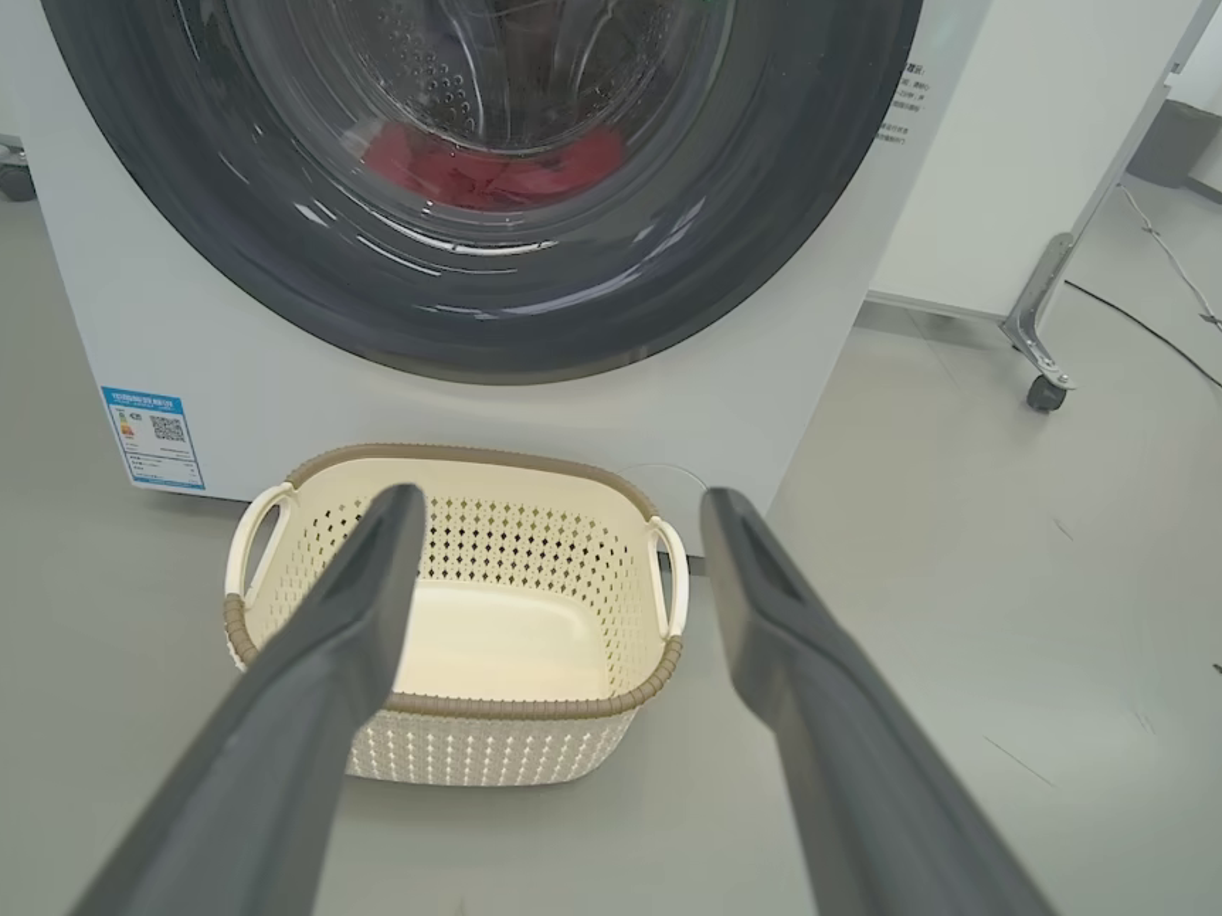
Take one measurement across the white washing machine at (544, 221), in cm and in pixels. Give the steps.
True size: about 58.6 cm
Endpoints: (47, 221), (893, 221)
Size in the image = 893 - 47 = 846 px
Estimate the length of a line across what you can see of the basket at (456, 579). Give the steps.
True size: about 25.0 cm
Endpoints: (444, 785), (465, 448)
Size in the image = sqrt((465 - 444)^2 + (785 - 448)^2) = 338 px
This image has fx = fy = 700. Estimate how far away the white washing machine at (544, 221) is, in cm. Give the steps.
Distance = focal length * true size / size in the image = 700 * 58.6 / 846 = 48.5 cm
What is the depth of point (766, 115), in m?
0.402
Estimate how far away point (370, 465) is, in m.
0.556
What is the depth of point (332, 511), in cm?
55.4
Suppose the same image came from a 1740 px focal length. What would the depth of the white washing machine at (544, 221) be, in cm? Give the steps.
Distance = focal length * true size / size in the image = 1740 * 58.6 / 846 = 120.5 cm
